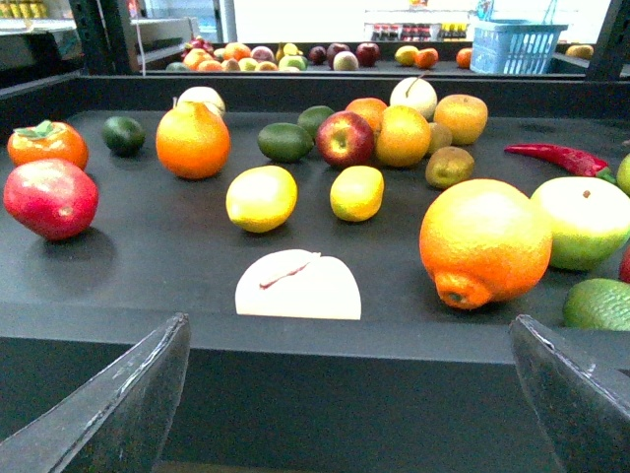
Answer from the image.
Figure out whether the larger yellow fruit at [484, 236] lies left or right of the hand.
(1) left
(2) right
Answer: (2) right
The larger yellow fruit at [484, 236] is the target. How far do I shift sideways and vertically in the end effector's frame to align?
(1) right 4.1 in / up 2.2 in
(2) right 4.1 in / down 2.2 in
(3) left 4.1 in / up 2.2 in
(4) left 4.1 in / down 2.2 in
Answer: (2) right 4.1 in / down 2.2 in
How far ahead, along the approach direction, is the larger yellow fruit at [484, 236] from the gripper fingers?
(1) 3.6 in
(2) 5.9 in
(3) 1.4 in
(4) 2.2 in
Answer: (2) 5.9 in
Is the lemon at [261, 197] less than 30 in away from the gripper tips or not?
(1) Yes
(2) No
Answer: (1) Yes
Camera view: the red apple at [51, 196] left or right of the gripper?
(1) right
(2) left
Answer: (2) left
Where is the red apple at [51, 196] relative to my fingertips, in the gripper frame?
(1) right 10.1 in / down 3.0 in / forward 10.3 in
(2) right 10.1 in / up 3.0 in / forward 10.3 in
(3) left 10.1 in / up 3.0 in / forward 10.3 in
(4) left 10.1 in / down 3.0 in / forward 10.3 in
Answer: (4) left 10.1 in / down 3.0 in / forward 10.3 in
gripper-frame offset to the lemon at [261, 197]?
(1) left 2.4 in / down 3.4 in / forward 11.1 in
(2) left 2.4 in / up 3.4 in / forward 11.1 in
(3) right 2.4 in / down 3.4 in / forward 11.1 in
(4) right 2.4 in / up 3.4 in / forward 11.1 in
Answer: (1) left 2.4 in / down 3.4 in / forward 11.1 in
